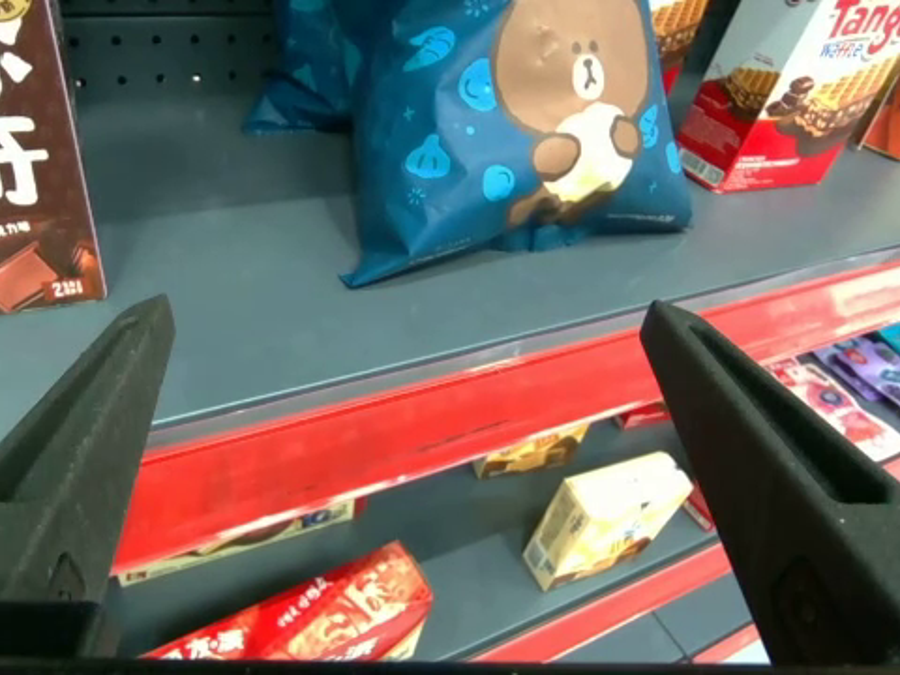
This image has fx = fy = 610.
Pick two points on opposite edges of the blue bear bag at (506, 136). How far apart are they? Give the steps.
True size ~ 15.0 cm
Edges: (355, 143), (670, 130)
Apparent size = sqrt((670 - 355)**2 + (143 - 130)**2) = 315 px
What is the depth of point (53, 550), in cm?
7.4
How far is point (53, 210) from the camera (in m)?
0.223
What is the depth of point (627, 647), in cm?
69.0
